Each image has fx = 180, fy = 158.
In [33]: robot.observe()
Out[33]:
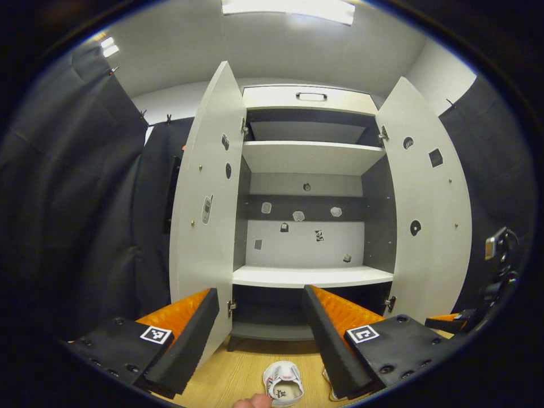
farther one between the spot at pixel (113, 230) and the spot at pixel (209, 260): The spot at pixel (113, 230).
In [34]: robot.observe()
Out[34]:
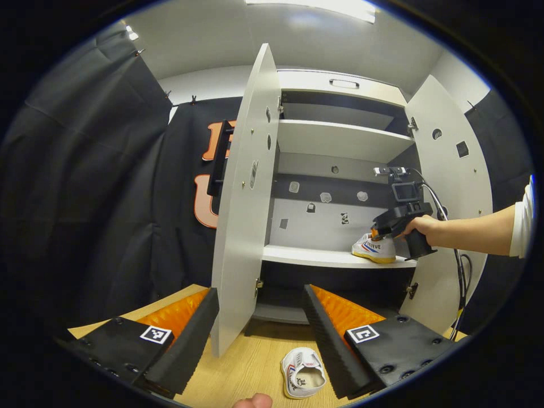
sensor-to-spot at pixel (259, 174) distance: 32.5 cm.
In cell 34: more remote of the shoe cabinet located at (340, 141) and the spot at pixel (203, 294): The shoe cabinet located at (340, 141).
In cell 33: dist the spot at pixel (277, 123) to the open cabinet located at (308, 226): 47.2 cm.
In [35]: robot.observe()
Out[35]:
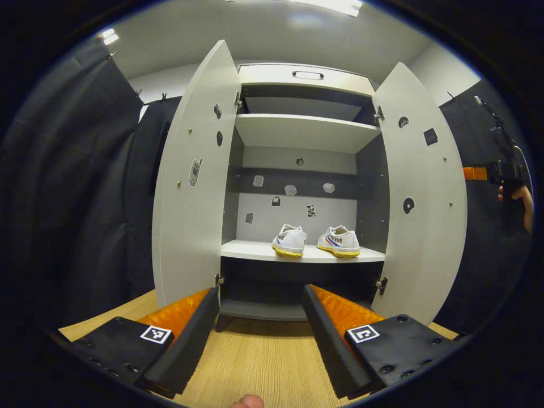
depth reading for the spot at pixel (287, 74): 48.3 cm.
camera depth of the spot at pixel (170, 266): 20.7 cm.
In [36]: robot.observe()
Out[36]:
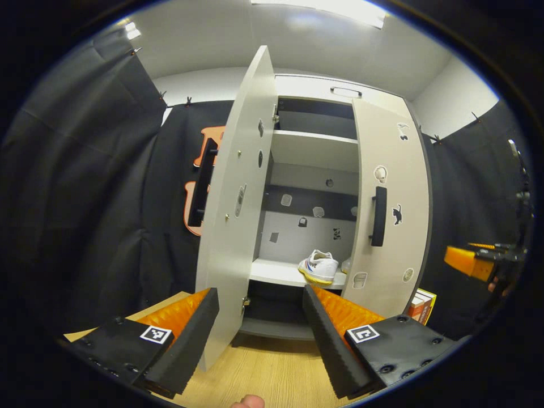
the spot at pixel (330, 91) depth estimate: 48.3 cm.
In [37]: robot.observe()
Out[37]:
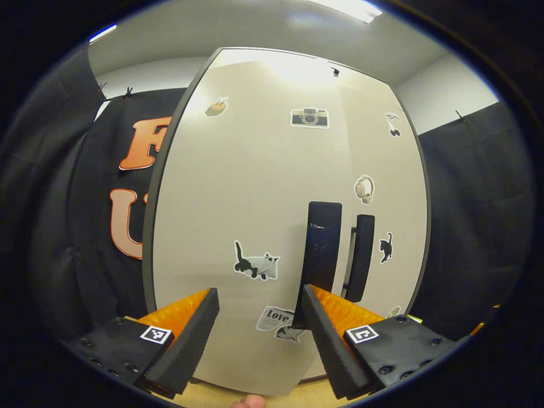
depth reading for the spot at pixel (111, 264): 53.4 cm.
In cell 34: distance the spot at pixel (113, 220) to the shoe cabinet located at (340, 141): 101.7 cm.
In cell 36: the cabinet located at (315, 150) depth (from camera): 57.3 cm.
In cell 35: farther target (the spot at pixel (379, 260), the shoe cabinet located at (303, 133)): The shoe cabinet located at (303, 133).
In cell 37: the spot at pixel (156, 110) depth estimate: 65.5 cm.
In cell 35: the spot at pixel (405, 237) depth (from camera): 33.8 cm.
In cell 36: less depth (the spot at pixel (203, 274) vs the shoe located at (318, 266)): The spot at pixel (203, 274).
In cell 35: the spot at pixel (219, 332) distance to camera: 41.3 cm.
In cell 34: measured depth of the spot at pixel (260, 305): 46.5 cm.
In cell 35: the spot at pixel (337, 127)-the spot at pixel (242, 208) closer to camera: The spot at pixel (337, 127).
